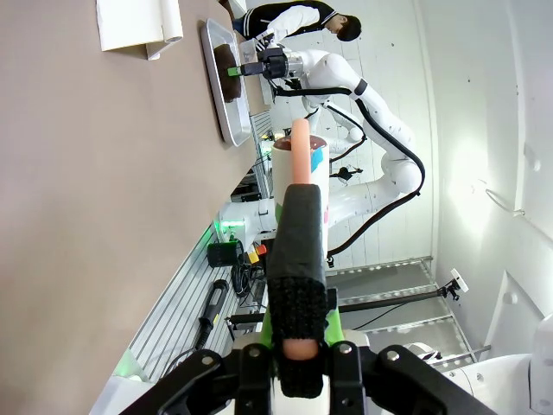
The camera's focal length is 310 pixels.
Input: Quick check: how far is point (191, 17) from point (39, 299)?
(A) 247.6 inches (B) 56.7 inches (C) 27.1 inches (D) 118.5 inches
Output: C
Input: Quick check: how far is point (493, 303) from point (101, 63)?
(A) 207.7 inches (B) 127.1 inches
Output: B
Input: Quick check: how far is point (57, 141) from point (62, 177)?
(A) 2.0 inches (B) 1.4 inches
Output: B
